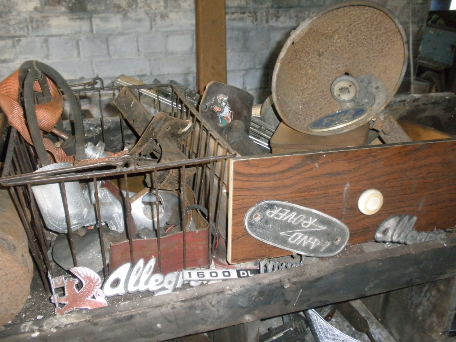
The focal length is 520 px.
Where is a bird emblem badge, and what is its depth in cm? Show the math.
Pixel: (76, 294)
Edge pixels: (50, 296), (101, 286)
Size in the image = sqrt((101 - 50)^2 + (296 - 286)^2) = 52 px
Real size: about 6.3 cm
Distance from the camera = focal length * real size / size in the image = 520 * 6.3 / 52 = 63.0 cm
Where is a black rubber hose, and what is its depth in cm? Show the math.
Pixel: (69, 98)
Edge pixels: (35, 60), (85, 157)
Size in the image = sqrt((85 - 35)^2 + (157 - 60)^2) = 109 px
Real size: about 15.1 cm
Distance from the camera = focal length * real size / size in the image = 520 * 15.1 / 109 = 72.0 cm
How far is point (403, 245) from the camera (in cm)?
76.6
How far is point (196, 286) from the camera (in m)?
0.69
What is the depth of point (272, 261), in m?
0.73
